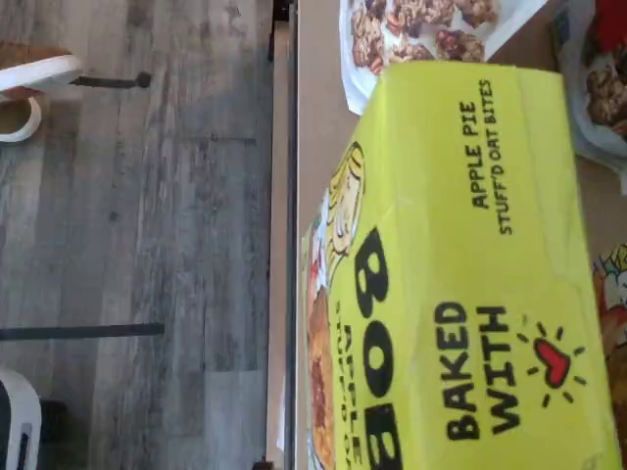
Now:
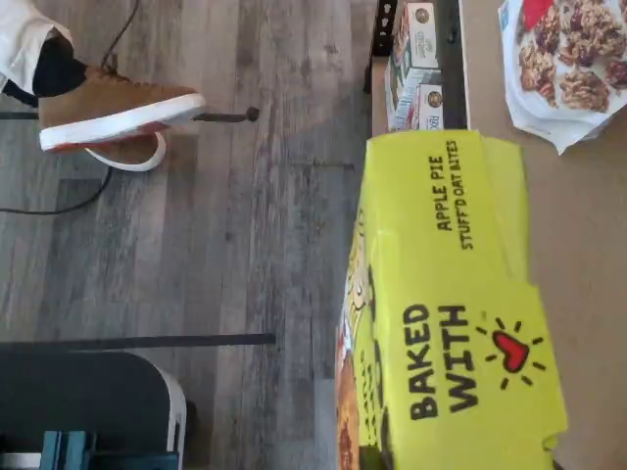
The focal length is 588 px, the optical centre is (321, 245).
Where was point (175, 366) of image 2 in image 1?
[49, 360]
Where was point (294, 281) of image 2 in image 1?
[186, 266]
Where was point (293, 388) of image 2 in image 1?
[182, 382]
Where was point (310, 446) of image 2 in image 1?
[198, 444]
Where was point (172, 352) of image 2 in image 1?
[46, 345]
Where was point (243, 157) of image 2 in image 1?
[132, 127]
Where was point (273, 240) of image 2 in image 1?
[164, 220]
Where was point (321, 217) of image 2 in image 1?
[218, 196]
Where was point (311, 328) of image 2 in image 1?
[203, 317]
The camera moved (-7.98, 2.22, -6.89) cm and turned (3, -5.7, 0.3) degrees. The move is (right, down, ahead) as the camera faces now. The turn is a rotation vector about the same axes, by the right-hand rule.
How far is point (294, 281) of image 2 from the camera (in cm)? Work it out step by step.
Match in image 1: (186, 266)
Lens distortion: small
Without the rotation = (186, 266) rotated by (-3, 5.7, -0.3) degrees = (246, 297)
Disparity in x = 246 - 294 = -48 px
Pixels from centre = 246 - 321 = -75 px
Depth = (focal length · move right - pixels from centre · move ahead) / disparity = (588 · (-7.98) - (-75) · (-6.89)) / (-48) = (-4692.24 - 516.75) / (-48) = -5208.99 / (-48) = 108.5 cm
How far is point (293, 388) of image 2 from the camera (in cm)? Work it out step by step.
Match in image 1: (182, 382)
Lens distortion: small
Without the rotation = (182, 382) rotated by (-3, 5.7, -0.3) degrees = (242, 413)
Disparity in x = 242 - 293 = -51 px
Pixels from centre = 242 - 321 = -79 px
Depth = (focal length · move right - pixels from centre · move ahead) / disparity = (588 · (-7.98) - (-79) · (-6.89)) / (-51) = (-4692.24 - 544.31) / (-51) = -5236.55 / (-51) = 102.7 cm
